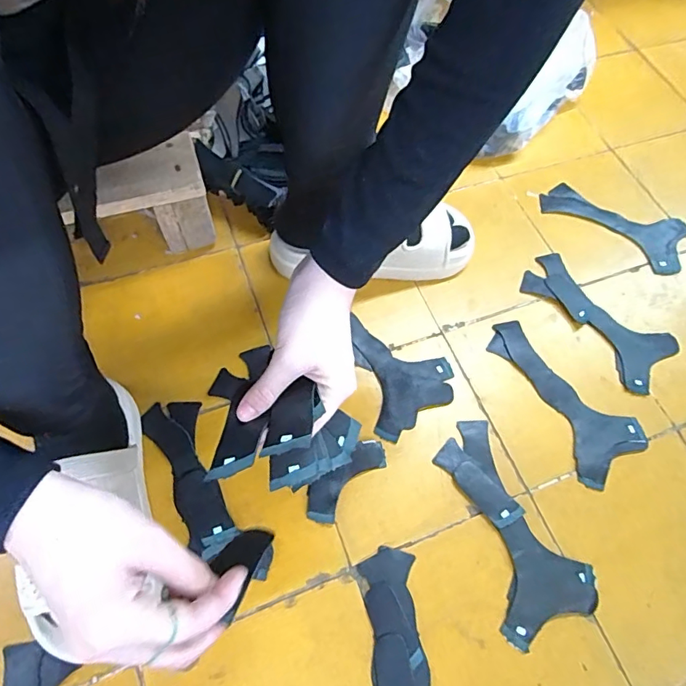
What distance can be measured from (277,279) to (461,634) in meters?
0.430

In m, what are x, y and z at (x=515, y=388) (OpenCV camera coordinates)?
(0.200, 0.052, 0.561)

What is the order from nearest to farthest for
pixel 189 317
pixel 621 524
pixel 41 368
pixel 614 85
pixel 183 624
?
pixel 183 624, pixel 41 368, pixel 621 524, pixel 189 317, pixel 614 85

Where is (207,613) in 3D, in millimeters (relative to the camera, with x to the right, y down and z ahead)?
(-73, 147, 263)

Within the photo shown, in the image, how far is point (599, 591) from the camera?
1.534ft

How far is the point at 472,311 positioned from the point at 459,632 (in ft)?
1.145

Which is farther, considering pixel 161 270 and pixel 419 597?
pixel 161 270

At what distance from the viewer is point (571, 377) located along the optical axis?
1.869ft

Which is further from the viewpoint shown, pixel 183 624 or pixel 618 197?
pixel 618 197

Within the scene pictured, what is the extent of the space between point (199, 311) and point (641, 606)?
553mm

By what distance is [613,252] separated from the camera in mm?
655

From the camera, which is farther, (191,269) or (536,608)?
(191,269)

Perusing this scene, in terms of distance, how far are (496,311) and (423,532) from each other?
28.3 cm

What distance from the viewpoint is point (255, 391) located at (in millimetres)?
335

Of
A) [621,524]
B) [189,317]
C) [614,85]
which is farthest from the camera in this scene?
[614,85]

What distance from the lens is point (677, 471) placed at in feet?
1.726

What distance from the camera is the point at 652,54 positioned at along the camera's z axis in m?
0.833

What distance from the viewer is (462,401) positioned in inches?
21.65

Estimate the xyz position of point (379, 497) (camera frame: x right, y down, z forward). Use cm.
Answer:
(3.7, 15.8, 49.6)

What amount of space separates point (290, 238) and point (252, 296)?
0.085 m

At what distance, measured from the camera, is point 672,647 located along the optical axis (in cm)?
44.7

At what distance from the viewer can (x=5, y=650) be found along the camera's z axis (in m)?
0.417

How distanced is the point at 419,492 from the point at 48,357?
1.187ft
